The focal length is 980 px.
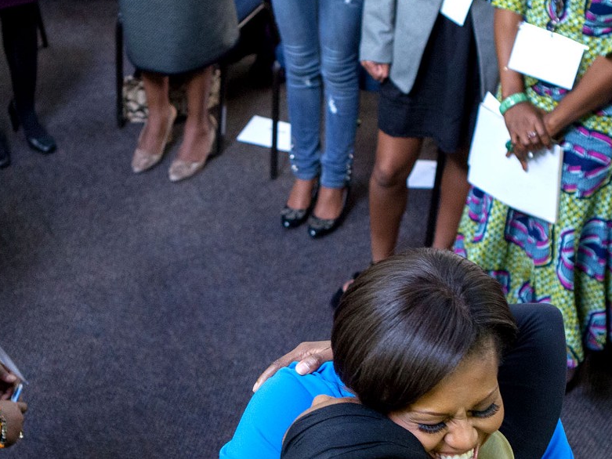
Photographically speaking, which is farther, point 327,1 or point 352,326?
point 327,1

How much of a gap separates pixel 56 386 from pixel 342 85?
5.06 ft

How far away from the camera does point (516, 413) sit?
57.0 inches

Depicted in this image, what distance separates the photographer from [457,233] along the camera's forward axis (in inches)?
148

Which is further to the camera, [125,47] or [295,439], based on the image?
[125,47]

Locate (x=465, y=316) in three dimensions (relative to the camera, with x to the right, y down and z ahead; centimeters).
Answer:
(20, 11, 122)

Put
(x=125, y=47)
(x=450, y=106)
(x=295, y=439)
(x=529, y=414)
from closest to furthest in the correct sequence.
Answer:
(x=295, y=439), (x=529, y=414), (x=450, y=106), (x=125, y=47)

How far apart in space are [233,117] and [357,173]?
0.76 metres

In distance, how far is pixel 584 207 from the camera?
307 cm

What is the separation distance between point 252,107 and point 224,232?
40.9 inches

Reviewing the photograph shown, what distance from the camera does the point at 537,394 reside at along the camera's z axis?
146 cm

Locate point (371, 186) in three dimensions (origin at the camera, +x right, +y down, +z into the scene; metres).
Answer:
(0.24, -0.16, 3.74)

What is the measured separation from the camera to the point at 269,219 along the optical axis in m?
4.19

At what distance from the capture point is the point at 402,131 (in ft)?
11.4

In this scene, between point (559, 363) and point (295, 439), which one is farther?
point (559, 363)

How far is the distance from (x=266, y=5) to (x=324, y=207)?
3.81ft

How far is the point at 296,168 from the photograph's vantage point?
13.4 ft

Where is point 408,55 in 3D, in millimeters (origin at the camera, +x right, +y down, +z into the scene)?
(332, -564, 3301)

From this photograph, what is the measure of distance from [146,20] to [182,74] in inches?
12.2

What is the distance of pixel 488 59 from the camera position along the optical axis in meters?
3.18

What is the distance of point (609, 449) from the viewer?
10.5 ft

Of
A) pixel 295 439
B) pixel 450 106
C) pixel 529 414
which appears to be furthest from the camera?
pixel 450 106

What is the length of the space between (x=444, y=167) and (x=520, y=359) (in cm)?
236
